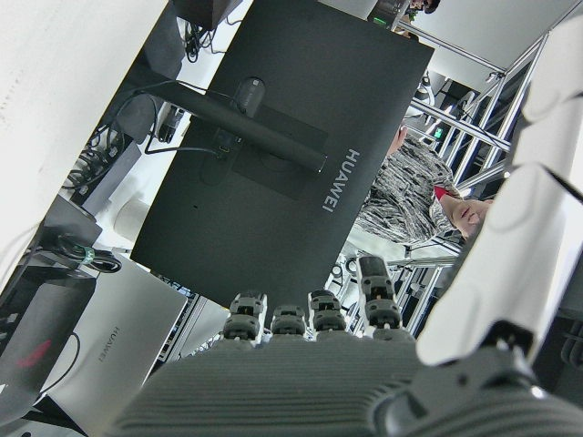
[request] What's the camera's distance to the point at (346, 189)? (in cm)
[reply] It's 67.2 cm away.
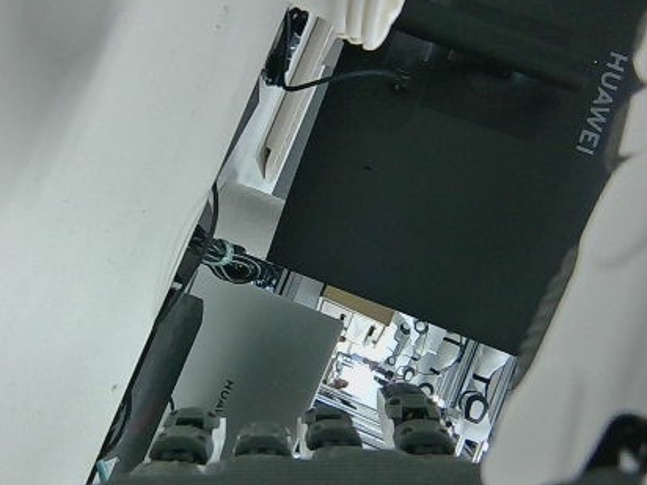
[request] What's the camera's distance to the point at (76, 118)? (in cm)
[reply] It's 31.6 cm away.
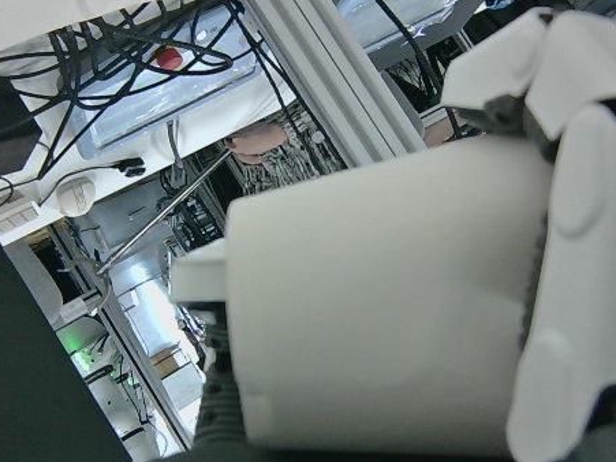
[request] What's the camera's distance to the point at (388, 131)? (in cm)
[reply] It's 55.3 cm away.
